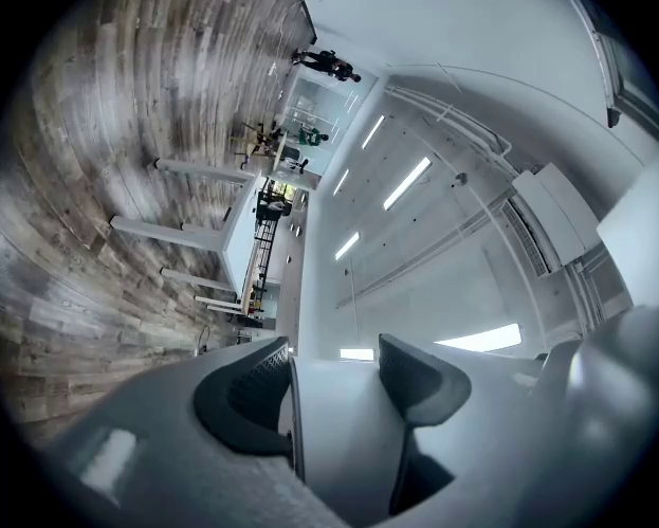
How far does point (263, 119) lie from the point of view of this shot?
238.1 cm
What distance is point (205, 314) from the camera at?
218.9 cm
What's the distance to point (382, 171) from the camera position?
441.3 cm
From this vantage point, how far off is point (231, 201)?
243.4 cm
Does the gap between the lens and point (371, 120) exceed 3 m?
yes
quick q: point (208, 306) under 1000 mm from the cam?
no
